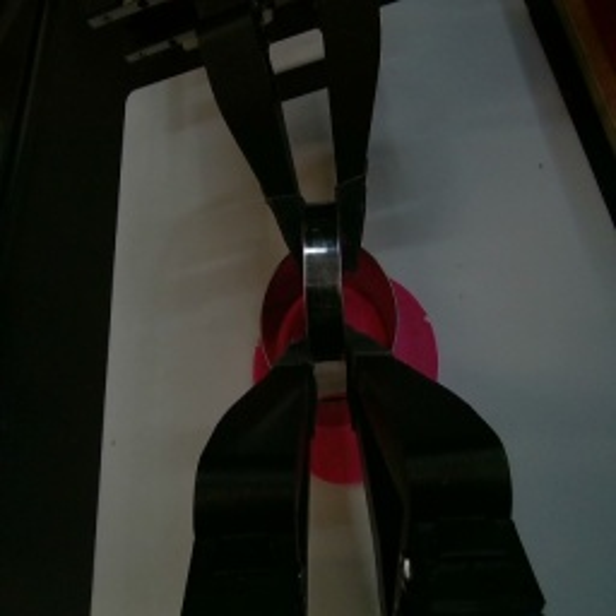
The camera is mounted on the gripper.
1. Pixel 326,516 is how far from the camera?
177 millimeters
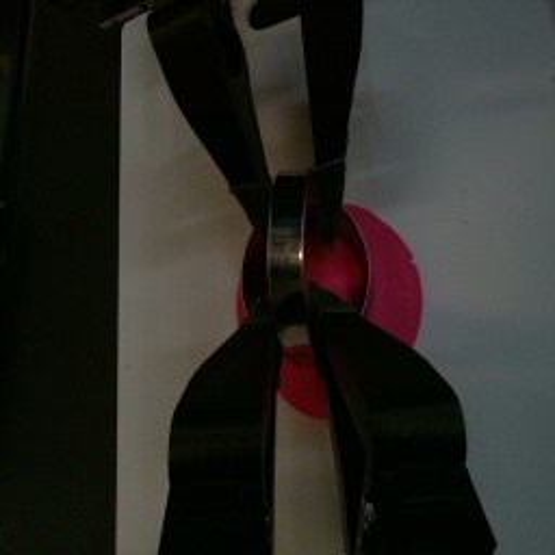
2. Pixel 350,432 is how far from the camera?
110 millimeters
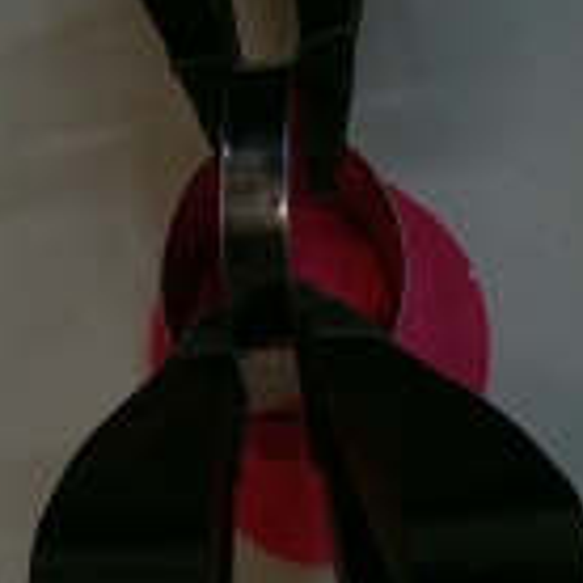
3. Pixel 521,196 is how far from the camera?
190 millimeters
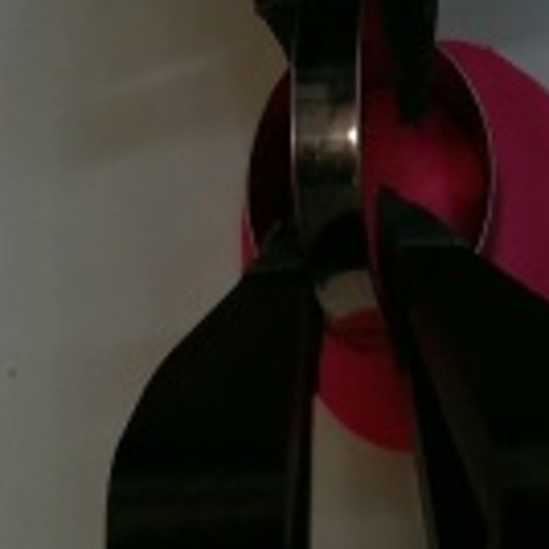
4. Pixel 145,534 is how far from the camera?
74 millimeters
